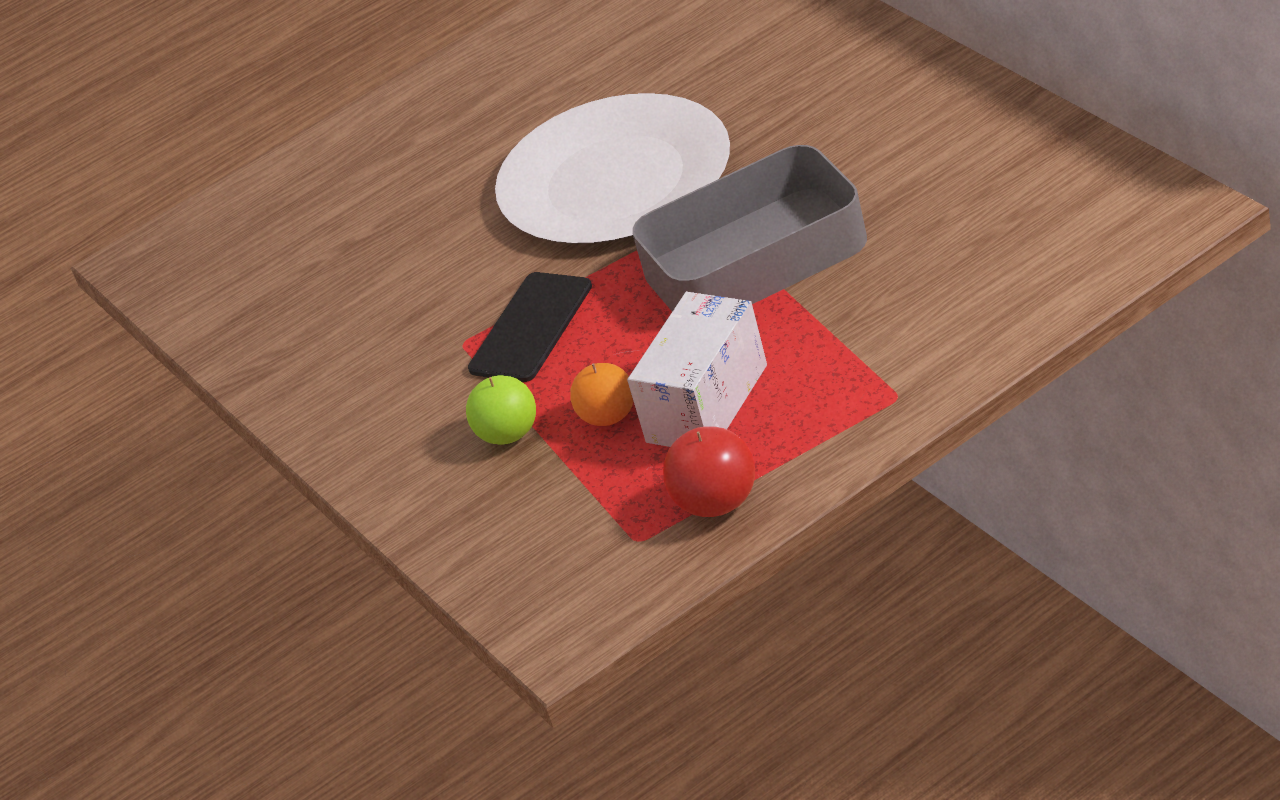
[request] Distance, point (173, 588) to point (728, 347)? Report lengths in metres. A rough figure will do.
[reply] ~1.6 metres
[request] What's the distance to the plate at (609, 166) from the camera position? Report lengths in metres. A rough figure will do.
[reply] ~3.0 metres
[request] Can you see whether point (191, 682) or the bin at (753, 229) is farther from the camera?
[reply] point (191, 682)
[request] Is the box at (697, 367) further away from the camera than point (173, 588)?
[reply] no
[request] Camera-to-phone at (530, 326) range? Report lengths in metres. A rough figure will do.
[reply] ~2.8 metres
